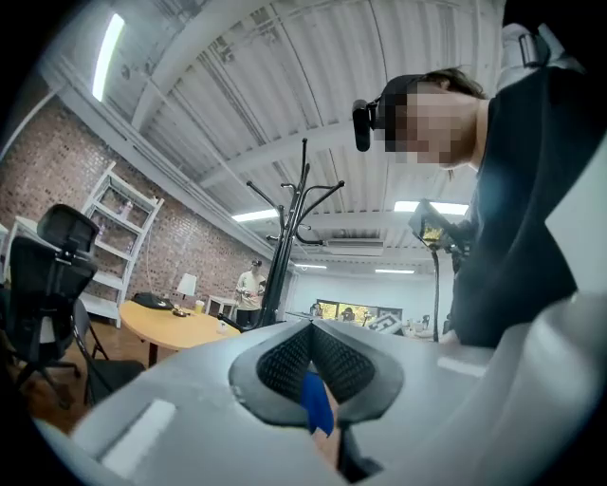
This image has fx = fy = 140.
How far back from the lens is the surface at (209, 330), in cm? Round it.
approximately 90 cm
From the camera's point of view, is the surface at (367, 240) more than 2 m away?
yes
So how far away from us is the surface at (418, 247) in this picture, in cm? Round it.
approximately 345 cm
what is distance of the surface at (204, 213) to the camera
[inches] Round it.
approximately 110 in
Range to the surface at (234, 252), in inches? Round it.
approximately 147 in
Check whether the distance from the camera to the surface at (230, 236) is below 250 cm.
no
